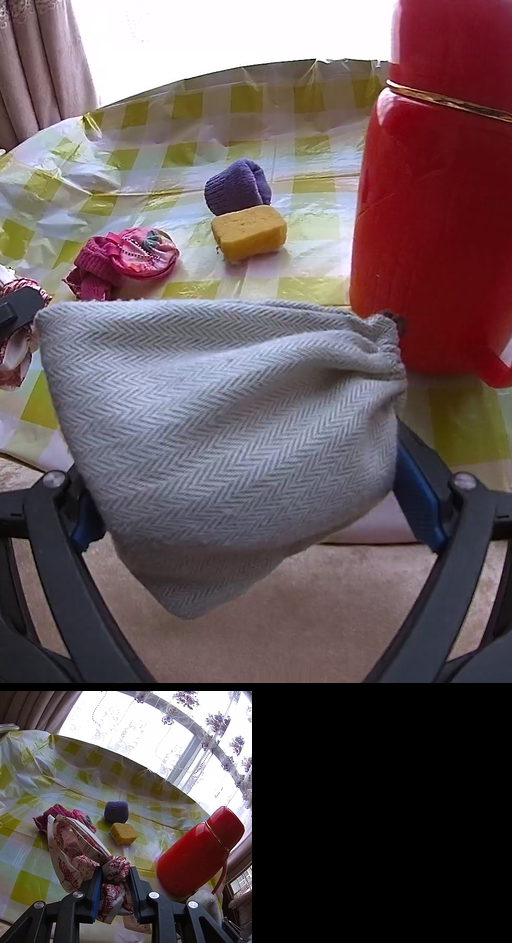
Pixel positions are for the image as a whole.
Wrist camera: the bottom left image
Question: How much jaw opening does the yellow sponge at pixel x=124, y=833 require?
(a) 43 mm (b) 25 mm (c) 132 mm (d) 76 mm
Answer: (d)

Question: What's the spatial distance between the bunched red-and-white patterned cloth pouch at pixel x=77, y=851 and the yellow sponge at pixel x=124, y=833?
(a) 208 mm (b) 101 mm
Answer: (a)

